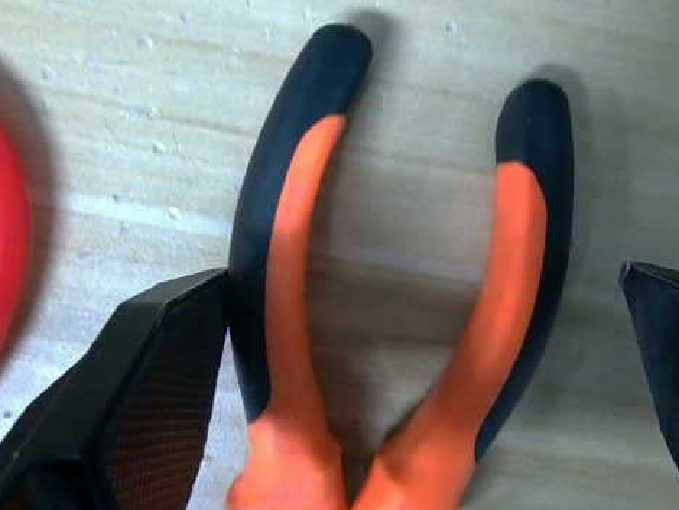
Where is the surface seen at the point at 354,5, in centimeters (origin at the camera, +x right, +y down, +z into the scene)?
(0.3, -4.8, 10.8)

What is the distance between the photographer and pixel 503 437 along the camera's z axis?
0.369ft

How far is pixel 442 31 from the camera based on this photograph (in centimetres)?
10.8

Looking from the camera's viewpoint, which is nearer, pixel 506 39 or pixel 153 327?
pixel 153 327

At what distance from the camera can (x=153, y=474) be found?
70 mm

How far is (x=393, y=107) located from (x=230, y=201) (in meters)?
0.04

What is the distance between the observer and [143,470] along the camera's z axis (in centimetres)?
6.7

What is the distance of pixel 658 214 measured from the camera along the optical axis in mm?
110

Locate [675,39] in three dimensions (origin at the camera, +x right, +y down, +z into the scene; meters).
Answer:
(0.068, -0.043, 0.109)

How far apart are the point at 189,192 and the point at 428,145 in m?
0.05

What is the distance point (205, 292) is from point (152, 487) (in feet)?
0.10

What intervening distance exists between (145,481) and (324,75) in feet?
0.22

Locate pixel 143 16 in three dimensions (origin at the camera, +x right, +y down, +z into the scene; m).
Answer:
(-0.037, -0.045, 0.109)

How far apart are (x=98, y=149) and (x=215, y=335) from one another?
4.4 centimetres

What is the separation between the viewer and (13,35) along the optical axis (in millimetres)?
109

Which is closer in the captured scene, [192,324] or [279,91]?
[192,324]

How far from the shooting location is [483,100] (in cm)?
10.9

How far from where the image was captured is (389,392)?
0.364 ft

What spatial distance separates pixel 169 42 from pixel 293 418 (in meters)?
0.07

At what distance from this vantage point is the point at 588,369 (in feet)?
0.37

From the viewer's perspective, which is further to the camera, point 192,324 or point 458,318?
point 458,318
